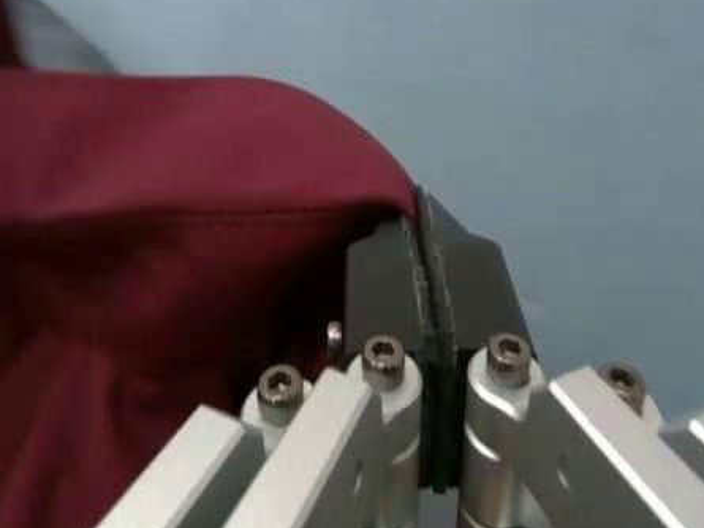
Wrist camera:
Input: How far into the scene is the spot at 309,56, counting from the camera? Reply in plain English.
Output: In camera coordinates, the spot at 309,56 has a depth of 51.0 cm.
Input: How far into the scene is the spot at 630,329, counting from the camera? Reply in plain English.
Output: In camera coordinates, the spot at 630,329 has a depth of 42.1 cm.
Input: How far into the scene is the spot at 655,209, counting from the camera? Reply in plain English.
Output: In camera coordinates, the spot at 655,209 has a depth of 38.3 cm.
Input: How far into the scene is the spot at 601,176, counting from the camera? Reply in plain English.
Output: In camera coordinates, the spot at 601,176 has a depth of 39.6 cm.
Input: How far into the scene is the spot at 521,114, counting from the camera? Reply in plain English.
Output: In camera coordinates, the spot at 521,114 has a depth of 41.6 cm.
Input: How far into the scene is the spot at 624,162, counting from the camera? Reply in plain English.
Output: In camera coordinates, the spot at 624,162 has a depth of 38.5 cm.
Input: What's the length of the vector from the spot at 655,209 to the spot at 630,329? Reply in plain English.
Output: The straight-line distance between the spot at 655,209 and the spot at 630,329 is 8.2 cm.
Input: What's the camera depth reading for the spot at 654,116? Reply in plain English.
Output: Along the camera's viewing axis, the spot at 654,116 is 36.5 cm out.
